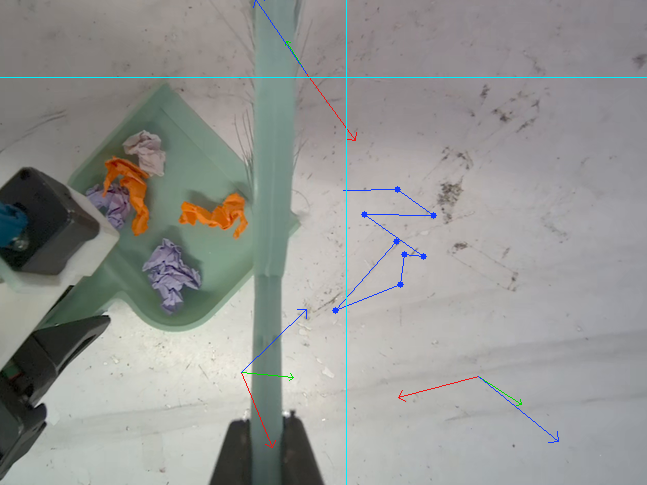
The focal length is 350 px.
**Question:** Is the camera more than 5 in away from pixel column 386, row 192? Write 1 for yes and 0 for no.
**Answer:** 1

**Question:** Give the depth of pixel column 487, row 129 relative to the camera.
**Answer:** Depth: 10.4 in.

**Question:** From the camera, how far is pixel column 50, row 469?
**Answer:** It's about 10.6 in away.

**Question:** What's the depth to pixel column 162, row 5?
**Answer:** Its depth is about 9.5 in.

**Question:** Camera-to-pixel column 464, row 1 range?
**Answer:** Pixel column 464, row 1 sits about 10.0 in away.

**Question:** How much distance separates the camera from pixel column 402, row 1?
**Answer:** Depth: 9.9 in.

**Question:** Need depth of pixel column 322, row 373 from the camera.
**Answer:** Close to 10.8 in.

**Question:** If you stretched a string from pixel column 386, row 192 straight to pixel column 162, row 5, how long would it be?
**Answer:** Straight line: 8.3 in.

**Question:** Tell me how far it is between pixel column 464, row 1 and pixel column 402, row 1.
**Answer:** Estimated: 1.6 in.

